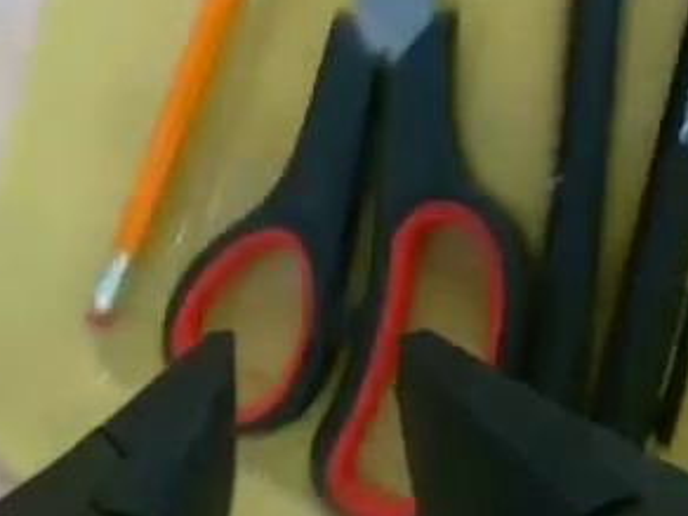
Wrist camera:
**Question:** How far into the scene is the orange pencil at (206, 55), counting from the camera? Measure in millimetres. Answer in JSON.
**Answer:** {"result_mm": 166}

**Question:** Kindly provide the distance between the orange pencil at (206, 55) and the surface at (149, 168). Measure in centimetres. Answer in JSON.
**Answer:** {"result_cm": 2.9}

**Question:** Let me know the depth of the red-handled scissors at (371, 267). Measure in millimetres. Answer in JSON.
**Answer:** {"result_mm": 149}

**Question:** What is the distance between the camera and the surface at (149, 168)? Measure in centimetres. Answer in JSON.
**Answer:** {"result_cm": 17.1}

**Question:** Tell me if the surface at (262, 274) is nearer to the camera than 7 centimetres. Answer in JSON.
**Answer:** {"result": false}

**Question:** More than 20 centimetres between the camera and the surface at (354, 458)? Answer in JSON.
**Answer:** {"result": false}

